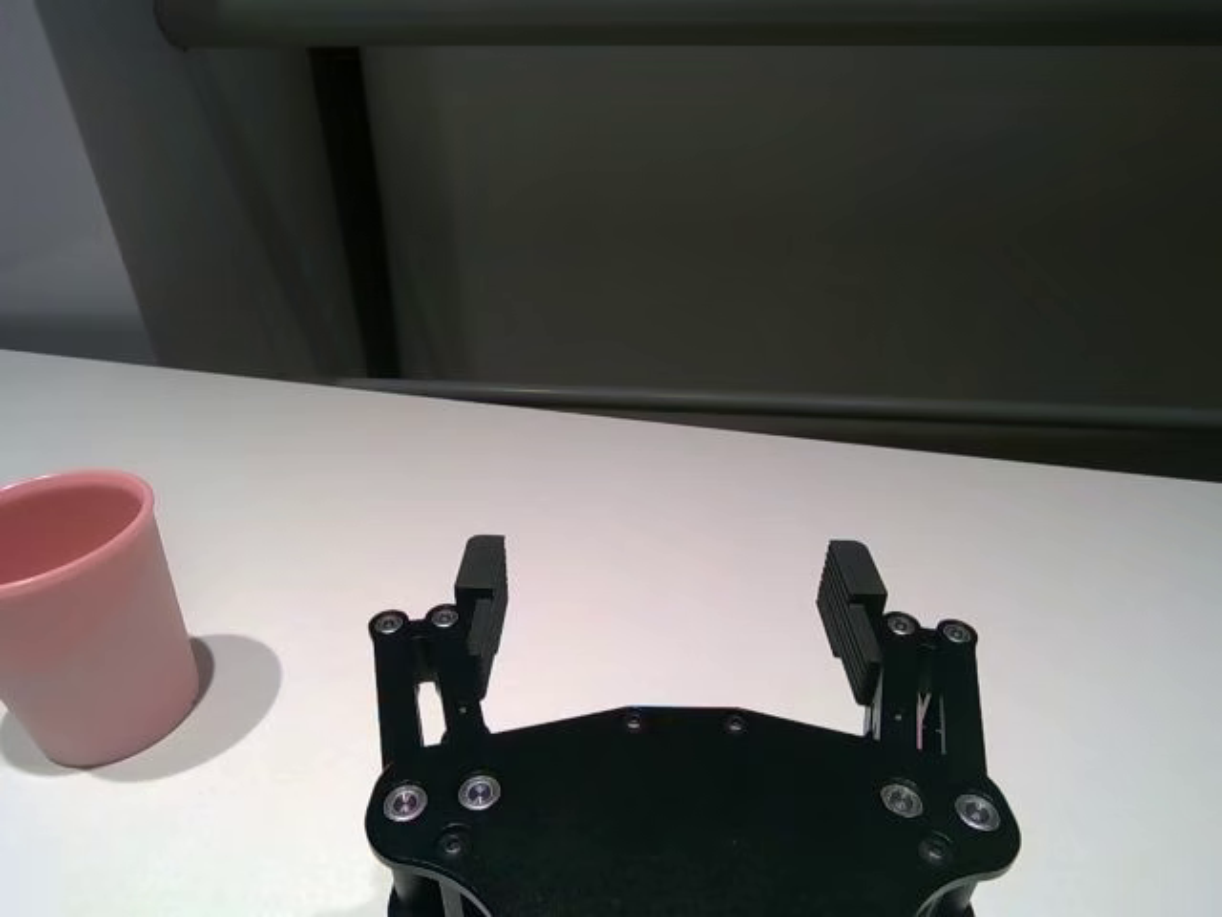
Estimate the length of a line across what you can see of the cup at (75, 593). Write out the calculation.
Real size ≈ 10.2 cm
Edge pixels: (44, 476), (120, 760)
Apparent size = √((120 − 44)² + (760 − 476)²) = 294 px
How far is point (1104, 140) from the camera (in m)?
0.775
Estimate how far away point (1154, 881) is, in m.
0.225
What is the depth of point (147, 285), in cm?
61.2
